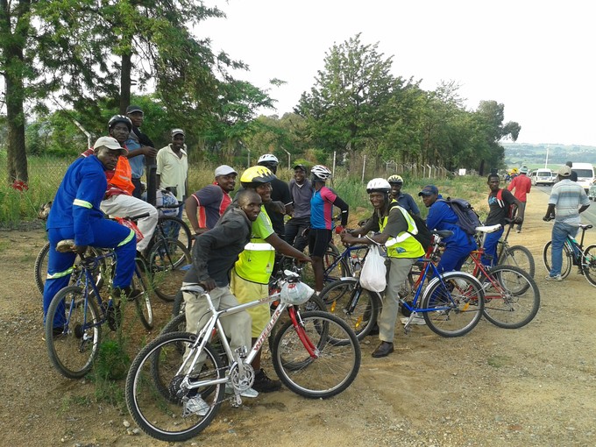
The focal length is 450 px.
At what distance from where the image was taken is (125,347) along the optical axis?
3.96 meters

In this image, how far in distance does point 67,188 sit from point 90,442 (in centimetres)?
200

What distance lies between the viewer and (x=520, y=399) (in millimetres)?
3838

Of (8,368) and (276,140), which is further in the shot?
(276,140)

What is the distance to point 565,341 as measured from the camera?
511cm

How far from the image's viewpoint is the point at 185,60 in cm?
1055

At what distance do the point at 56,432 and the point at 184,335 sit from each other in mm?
1099

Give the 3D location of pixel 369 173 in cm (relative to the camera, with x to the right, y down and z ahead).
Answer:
(370, -257, 2330)

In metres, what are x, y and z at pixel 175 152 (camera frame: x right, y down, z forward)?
(-1.75, -1.02, 6.43)

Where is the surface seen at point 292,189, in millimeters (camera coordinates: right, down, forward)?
(-83, -491, 6539)

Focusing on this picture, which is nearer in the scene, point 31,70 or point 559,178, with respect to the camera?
point 559,178

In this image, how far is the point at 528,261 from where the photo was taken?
7055 mm

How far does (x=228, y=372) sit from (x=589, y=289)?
6525 mm

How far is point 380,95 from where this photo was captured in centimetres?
2666

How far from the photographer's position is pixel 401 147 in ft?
87.8

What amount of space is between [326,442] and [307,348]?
0.76m

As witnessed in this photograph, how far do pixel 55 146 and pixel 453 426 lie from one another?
19957mm

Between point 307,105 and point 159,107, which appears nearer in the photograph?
point 159,107

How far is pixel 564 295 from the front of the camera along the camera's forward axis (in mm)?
6898

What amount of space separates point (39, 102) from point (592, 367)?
10978 millimetres

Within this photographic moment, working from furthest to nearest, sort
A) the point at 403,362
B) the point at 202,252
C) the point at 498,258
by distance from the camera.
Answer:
1. the point at 498,258
2. the point at 403,362
3. the point at 202,252

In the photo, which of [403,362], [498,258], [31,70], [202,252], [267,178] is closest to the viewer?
[202,252]

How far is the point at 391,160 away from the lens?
2997 cm
